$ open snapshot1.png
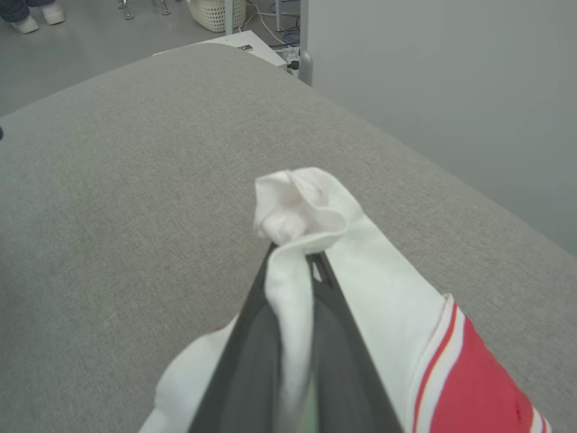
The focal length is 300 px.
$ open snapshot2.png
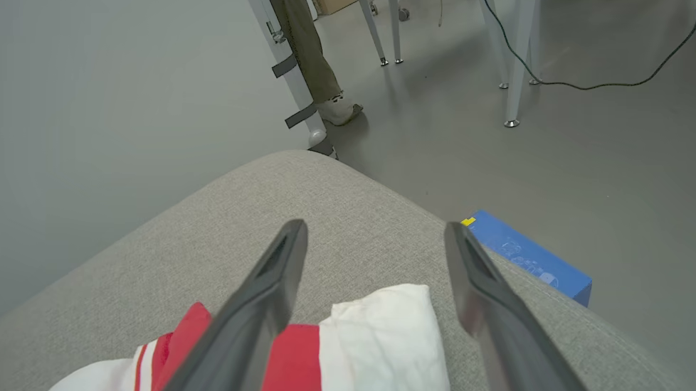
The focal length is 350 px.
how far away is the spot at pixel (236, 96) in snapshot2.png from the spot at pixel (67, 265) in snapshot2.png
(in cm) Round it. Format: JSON {"result_cm": 39}
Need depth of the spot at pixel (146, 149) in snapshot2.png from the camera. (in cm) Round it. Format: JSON {"result_cm": 57}
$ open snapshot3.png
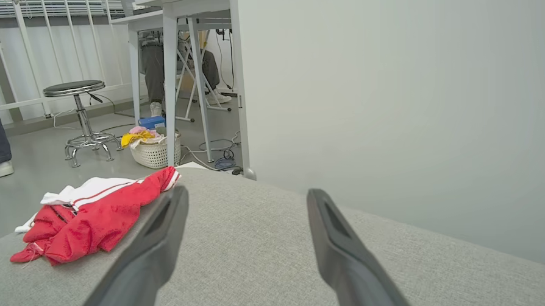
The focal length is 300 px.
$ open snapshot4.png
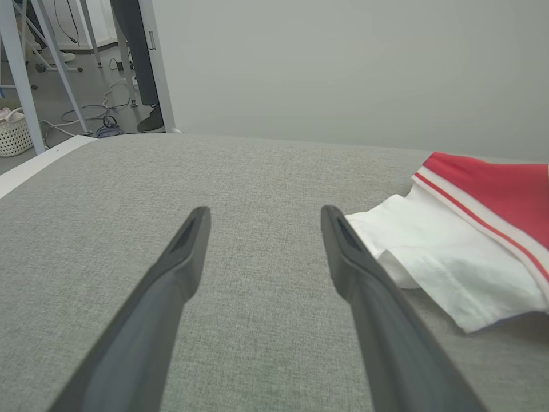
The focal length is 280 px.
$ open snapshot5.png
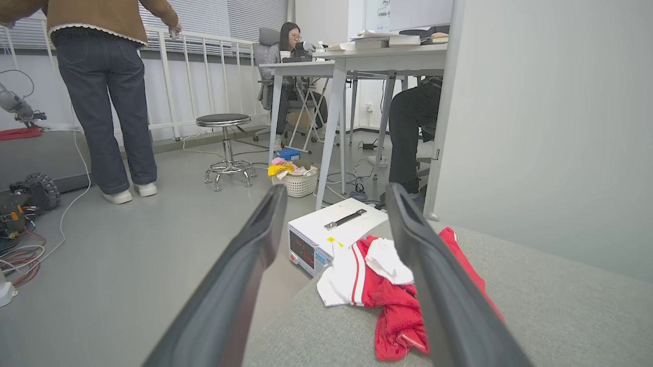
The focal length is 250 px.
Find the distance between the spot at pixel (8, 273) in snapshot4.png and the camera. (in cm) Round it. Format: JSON {"result_cm": 19}
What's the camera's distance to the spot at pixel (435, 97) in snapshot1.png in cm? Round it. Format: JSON {"result_cm": 50}
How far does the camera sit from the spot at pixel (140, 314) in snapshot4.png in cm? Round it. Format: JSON {"result_cm": 6}
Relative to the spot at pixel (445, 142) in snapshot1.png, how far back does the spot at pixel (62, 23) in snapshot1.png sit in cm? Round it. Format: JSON {"result_cm": 97}
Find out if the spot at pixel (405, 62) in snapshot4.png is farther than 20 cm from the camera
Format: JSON {"result": true}
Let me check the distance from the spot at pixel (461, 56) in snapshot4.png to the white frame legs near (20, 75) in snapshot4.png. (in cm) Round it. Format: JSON {"result_cm": 113}
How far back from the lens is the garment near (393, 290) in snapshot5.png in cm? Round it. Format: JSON {"result_cm": 29}
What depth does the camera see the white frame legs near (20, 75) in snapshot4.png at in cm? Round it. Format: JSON {"result_cm": 74}
